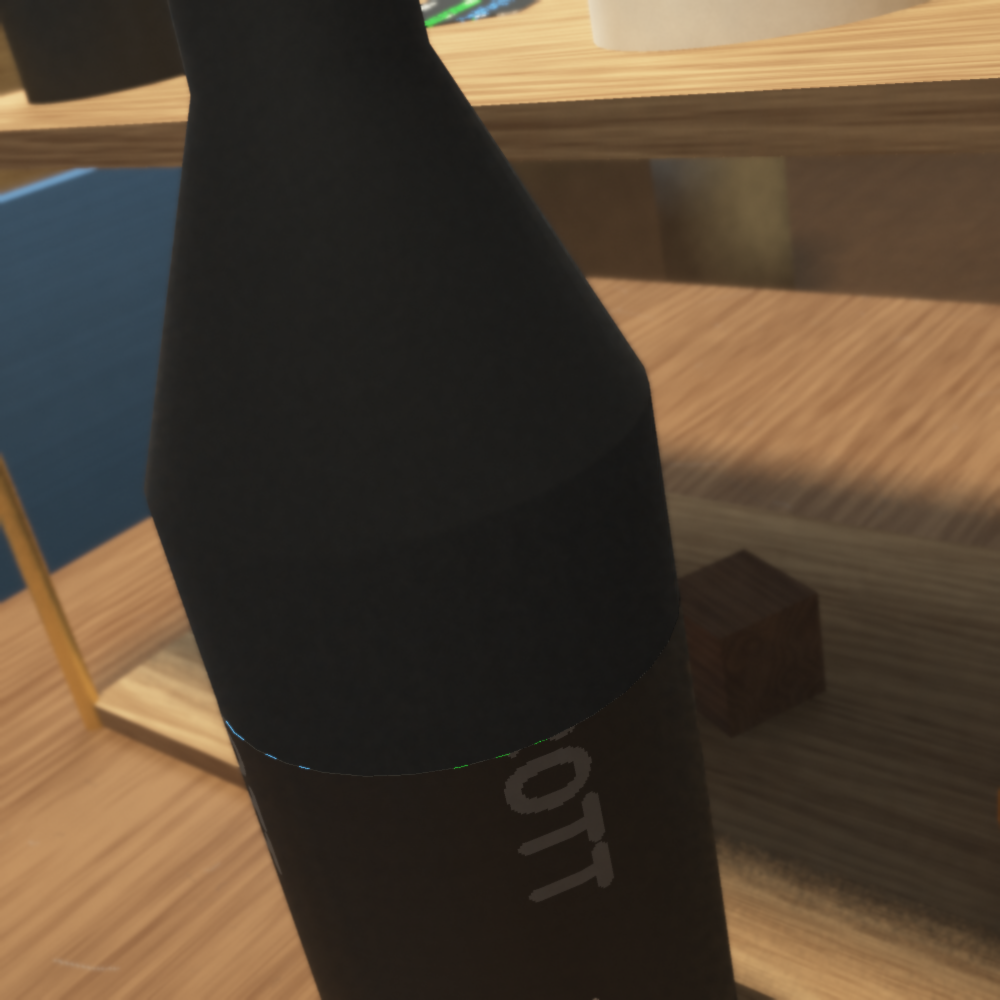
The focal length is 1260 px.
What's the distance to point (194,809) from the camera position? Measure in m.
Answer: 0.416
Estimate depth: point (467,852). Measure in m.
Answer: 0.177
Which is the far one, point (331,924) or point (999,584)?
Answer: point (999,584)
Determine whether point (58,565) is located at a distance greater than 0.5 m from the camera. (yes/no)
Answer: Yes.
